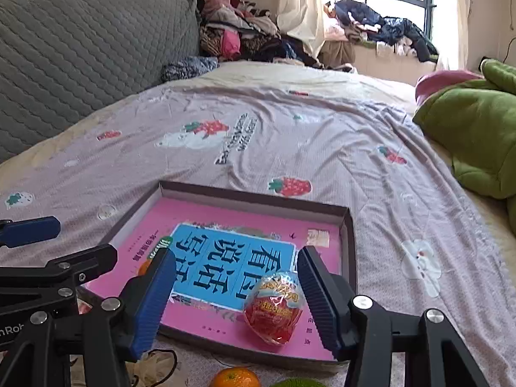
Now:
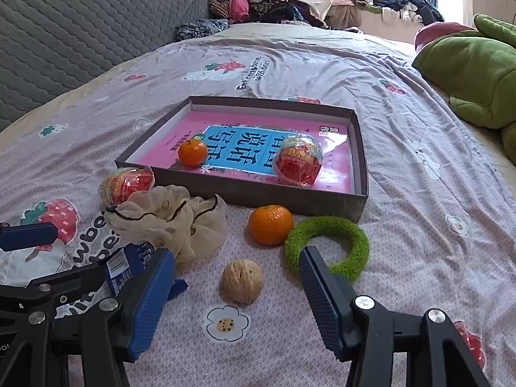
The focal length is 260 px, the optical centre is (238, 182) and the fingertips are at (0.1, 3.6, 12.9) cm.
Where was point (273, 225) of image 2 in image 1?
out of view
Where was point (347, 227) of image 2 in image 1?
out of view
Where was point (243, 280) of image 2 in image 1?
out of view
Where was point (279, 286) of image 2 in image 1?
out of view
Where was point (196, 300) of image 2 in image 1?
out of view
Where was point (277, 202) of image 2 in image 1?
[245, 361]
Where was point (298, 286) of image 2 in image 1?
out of view
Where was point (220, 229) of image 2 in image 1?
out of view
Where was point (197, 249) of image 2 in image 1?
out of view
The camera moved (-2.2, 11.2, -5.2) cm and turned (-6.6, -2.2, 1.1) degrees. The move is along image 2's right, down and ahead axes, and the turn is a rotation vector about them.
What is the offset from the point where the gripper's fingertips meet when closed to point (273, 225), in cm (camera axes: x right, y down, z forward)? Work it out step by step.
Same point in image 1: out of view, so can't triangulate
Depth ≈ 22.2 cm
Right of the camera = (x − centre x) × depth ÷ focal length = (273 − 238) × 22.2 ÷ 260 = 3.0 cm
Down from the camera = (y − centre y) × depth ÷ focal length = (225 − 182) × 22.2 ÷ 260 = 3.7 cm
From the fingertips = (right, down, depth) − fingertips = (3.0, 3.7, 22.2) − (0.1, 3.6, 12.9) = (2.9, 0.1, 9.3) cm
Between the fingers? no
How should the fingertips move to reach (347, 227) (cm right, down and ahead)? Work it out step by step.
Same point in image 1: out of view, so can't triangulate
Depth ≈ 21.9 cm
Right of the camera ≈ 9.8 cm
Down from the camera ≈ 4.0 cm
From the fingertips = (right, down, depth) − fingertips = (9.8, 4.0, 21.9) − (0.1, 3.6, 12.9) = (9.7, 0.4, 9.0) cm
Between the fingers? no
